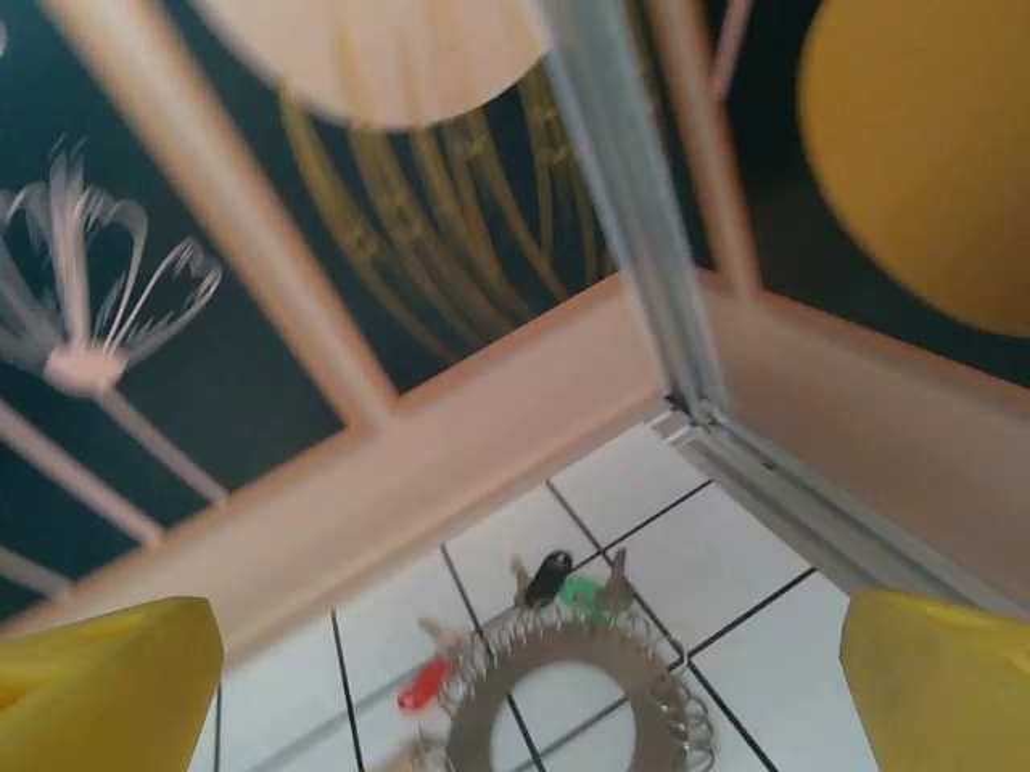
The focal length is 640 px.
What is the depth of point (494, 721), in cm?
37.6
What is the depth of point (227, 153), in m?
0.388
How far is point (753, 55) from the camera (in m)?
0.329
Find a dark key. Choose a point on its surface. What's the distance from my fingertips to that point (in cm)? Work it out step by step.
Where the fingertips would meet: at (528, 627), depth ~ 9.3 cm
Dark key: at (547, 570), depth ~ 44.8 cm
Ahead = object depth - fingertip depth = 44.8 - 9.3 = 35.5 cm
Right of the fingertips ~ 2.1 cm
Down from the fingertips ~ 9.1 cm
Total distance = sqrt(ahead**2 + right**2 + down**2) = sqrt(35.5**2 + 2.1**2 + 9.1**2) = 36.7 cm
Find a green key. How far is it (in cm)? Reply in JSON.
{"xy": [580, 594], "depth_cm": 42.2}
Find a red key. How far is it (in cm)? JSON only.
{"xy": [422, 684], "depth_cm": 41.1}
